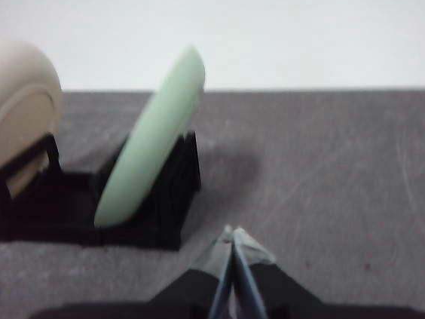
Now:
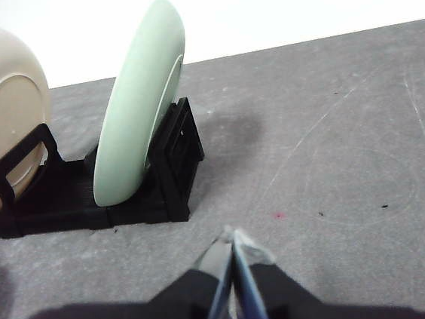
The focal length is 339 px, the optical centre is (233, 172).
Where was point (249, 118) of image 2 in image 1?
[248, 156]
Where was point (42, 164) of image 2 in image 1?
[41, 172]
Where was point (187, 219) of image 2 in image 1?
[177, 249]
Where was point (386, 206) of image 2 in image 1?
[368, 267]
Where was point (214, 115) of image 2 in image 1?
[215, 148]
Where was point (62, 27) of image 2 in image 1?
[79, 38]
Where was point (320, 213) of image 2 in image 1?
[307, 264]
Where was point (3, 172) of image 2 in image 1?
[4, 177]
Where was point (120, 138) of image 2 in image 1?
[133, 168]
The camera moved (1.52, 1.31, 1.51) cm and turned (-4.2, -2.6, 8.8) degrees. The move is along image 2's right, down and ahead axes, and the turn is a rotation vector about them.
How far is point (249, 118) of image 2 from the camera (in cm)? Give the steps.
Same point in image 1: (248, 156)
Lens distortion: small
Without the rotation = (248, 156) rotated by (4.2, 2.6, -8.8) degrees = (259, 128)
Shift in x = 259 - 249 = 10 px
Pixels from centre = 259 - 233 = 26 px
Depth = (focal length × move right - pixels from centre × move ahead) / shift = (339 × 1.52 - 26 × 1.51) / 10 = (515.28 - 39.26) / 10 = 476.02 / 10 = 47.6 cm
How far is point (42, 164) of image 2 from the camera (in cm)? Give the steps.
Same point in image 1: (41, 172)
Lens distortion: small
Without the rotation = (41, 172) rotated by (4.2, 2.6, -8.8) degrees = (61, 175)
Shift in x = 61 - 42 = 19 px
Pixels from centre = 61 - 233 = -172 px
Depth = (focal length × move right - pixels from centre × move ahead) / shift = (339 × 1.52 - (-172) × 1.51) / 19 = (515.28 - (-259.72)) / 19 = 775 / 19 = 40.8 cm
